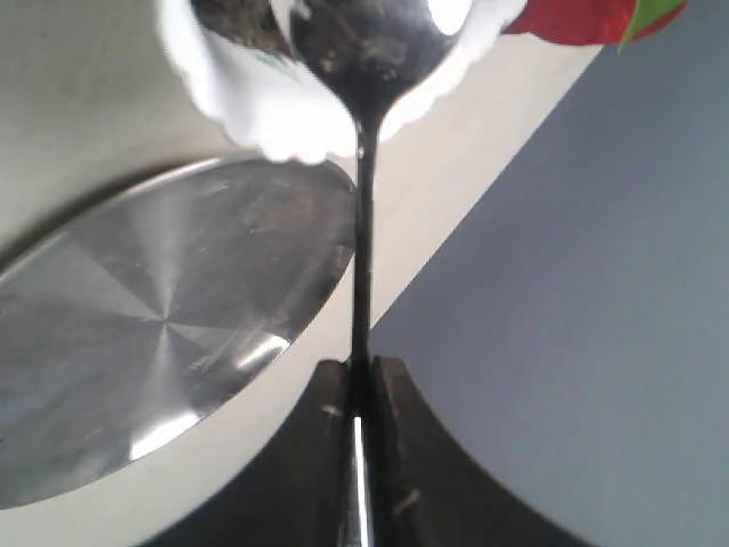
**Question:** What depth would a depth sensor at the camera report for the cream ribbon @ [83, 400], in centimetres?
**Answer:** not in the image

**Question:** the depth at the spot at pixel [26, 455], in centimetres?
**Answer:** 30.7 centimeters

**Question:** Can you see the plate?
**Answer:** yes

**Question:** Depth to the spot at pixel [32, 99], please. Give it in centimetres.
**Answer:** 17.3 centimeters

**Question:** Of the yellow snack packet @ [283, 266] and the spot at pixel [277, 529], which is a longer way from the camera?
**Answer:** not in view

